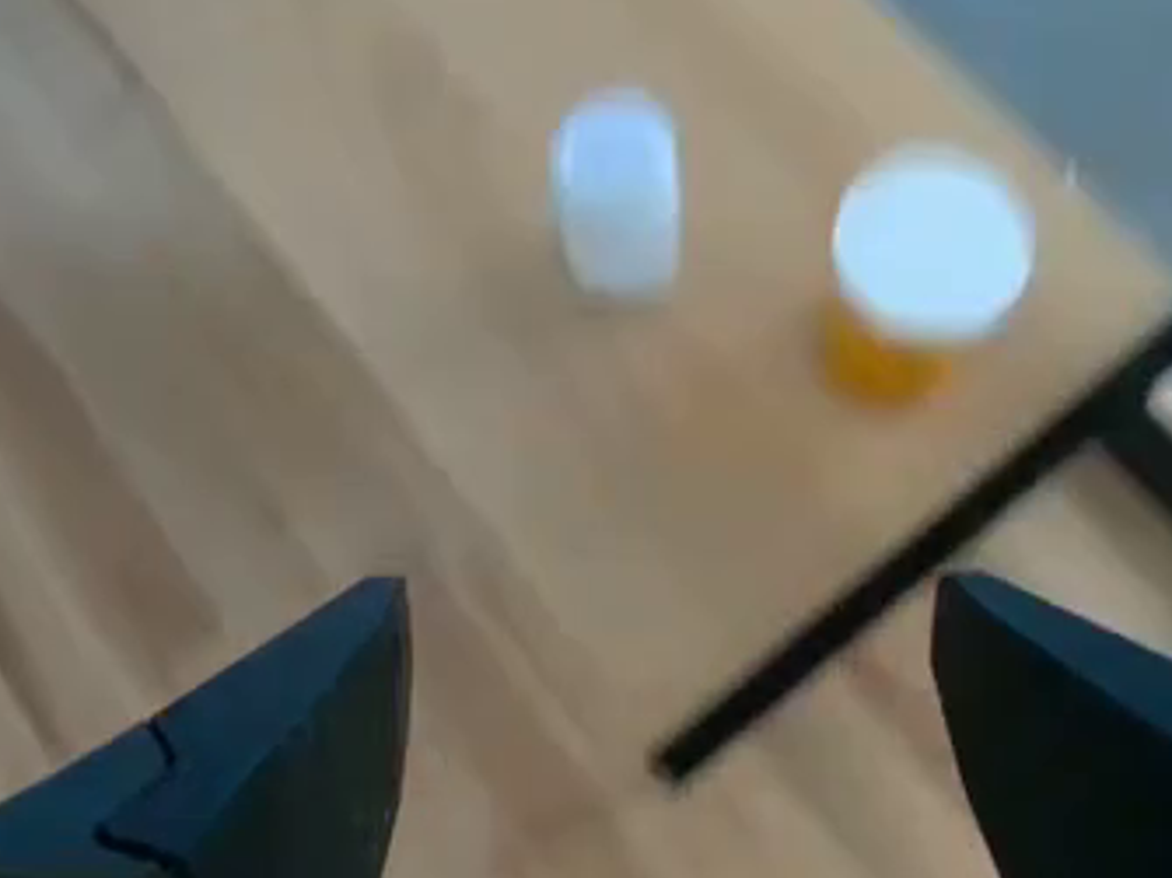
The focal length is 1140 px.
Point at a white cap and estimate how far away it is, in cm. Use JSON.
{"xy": [935, 225], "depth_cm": 25.8}
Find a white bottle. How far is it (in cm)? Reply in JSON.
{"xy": [617, 190], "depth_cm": 27.7}
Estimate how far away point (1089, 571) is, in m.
0.45
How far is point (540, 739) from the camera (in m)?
0.44
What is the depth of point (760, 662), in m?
0.30
